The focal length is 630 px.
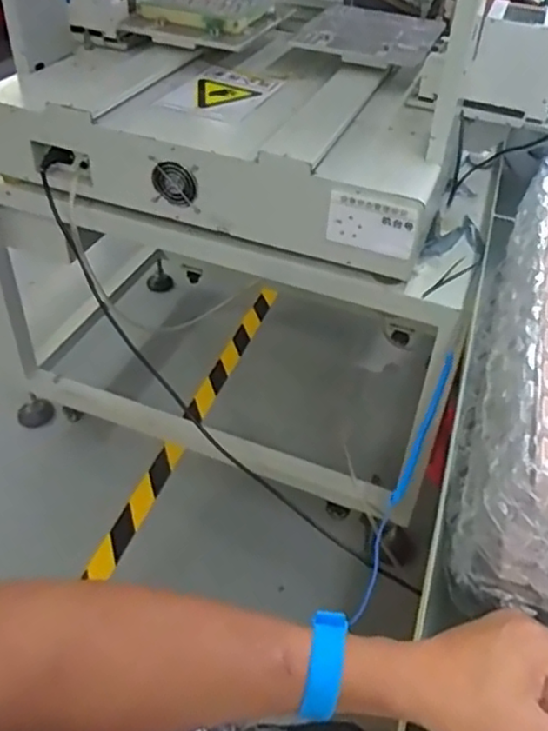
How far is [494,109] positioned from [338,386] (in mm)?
891

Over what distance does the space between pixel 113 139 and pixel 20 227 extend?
33.6 centimetres

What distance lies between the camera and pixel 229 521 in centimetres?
140.4

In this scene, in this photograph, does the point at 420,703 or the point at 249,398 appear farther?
the point at 249,398

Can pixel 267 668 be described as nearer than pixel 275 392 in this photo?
Yes

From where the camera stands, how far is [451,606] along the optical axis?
50.1 centimetres

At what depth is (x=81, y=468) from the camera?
5.073 ft

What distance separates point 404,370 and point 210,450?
55.5cm

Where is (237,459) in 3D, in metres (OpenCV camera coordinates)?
(-0.077, 0.193, 1.406)

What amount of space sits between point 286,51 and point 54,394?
90.5cm

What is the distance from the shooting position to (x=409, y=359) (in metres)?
1.673

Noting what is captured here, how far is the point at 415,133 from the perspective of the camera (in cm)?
93.9

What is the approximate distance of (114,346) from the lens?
1.642 meters

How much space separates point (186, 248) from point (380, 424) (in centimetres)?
77.8

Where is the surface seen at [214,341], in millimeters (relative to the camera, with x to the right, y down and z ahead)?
(-170, -77, 1844)

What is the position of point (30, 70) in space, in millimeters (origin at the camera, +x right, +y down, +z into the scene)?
(-421, -509, 1049)

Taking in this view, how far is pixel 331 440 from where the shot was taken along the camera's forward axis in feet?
5.269

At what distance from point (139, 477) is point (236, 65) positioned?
0.913 meters

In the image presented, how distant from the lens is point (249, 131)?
35.06 inches

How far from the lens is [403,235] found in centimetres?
83.1

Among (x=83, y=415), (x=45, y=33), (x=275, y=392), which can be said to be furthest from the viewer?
(x=275, y=392)

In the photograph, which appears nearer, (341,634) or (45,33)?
(341,634)

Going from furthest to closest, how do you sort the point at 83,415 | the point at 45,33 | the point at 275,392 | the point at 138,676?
the point at 275,392 > the point at 83,415 > the point at 45,33 > the point at 138,676
